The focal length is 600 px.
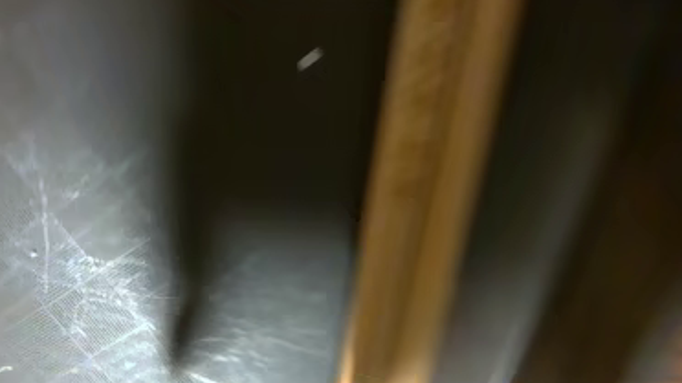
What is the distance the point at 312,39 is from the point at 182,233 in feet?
0.12

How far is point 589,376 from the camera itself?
0.11 m

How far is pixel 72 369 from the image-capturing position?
0.10m

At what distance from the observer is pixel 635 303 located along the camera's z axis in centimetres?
10.7

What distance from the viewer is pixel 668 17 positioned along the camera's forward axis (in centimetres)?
9.3

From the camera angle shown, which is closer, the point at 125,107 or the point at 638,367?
the point at 125,107

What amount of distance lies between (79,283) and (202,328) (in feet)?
0.07

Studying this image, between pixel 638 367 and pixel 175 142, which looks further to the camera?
pixel 638 367

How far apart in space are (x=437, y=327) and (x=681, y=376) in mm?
47

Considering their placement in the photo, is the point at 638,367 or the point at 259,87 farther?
the point at 638,367

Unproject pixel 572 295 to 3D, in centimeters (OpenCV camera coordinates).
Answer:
(3.8, 1.8, 10.5)

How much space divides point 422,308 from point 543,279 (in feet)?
0.07

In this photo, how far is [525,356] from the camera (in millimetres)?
107

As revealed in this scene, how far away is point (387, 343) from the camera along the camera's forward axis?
4.13 inches

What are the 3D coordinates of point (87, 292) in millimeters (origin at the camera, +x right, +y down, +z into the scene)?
(-43, 17, 97)

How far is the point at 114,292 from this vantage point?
0.10 m

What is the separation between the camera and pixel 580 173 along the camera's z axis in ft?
0.32

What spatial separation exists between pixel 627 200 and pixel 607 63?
0.073 ft

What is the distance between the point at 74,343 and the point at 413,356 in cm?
6.0

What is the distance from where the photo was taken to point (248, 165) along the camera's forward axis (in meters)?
0.09

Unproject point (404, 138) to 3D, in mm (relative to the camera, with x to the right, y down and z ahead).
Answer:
(9, -8, 94)
